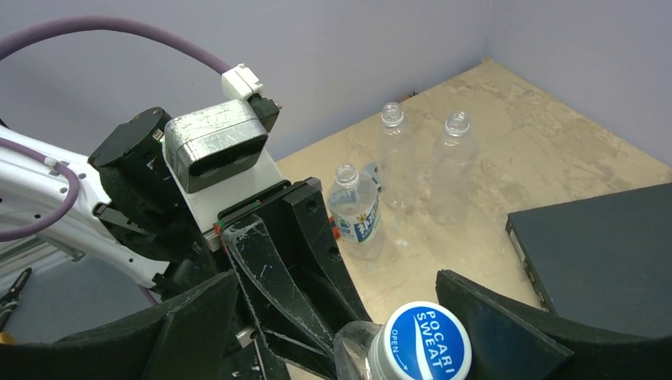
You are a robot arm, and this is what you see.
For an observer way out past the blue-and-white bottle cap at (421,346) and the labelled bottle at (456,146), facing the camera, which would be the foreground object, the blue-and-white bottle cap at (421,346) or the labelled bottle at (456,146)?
the labelled bottle

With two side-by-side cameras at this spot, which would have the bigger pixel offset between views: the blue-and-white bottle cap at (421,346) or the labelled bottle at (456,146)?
the blue-and-white bottle cap

